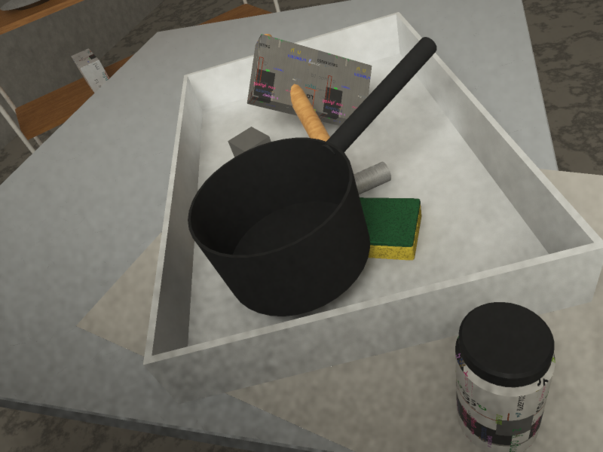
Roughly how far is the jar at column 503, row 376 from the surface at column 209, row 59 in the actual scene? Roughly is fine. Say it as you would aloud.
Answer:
Ninety-nine centimetres.
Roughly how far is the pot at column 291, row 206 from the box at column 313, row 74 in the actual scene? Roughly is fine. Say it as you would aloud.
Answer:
Twenty-one centimetres.
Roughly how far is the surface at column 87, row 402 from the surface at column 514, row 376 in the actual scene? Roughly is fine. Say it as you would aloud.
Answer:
Forty-one centimetres.
